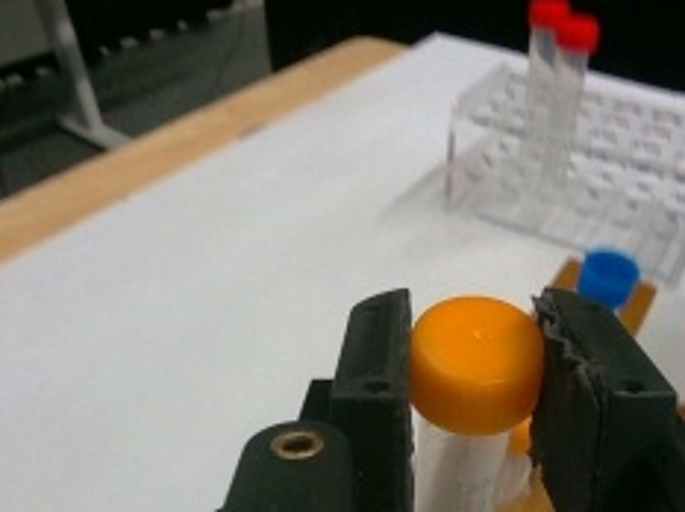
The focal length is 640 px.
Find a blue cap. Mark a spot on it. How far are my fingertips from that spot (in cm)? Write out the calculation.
Where the fingertips would meet: at (468, 366), depth ~ 11.4 cm
Blue cap: at (610, 272), depth ~ 18.2 cm
Forward = object depth - fingertip depth = 18.2 - 11.4 = 6.8 cm
Right of the fingertips ~ 4.6 cm
Down from the fingertips ~ -2.2 cm
Straight-line distance = sqrt(forward**2 + right**2 + down**2) = sqrt(6.8**2 + 4.6**2 + (-2.2)**2) = 8.5 cm
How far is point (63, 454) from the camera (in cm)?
27.3
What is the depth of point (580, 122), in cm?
37.7
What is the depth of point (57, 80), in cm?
203.6
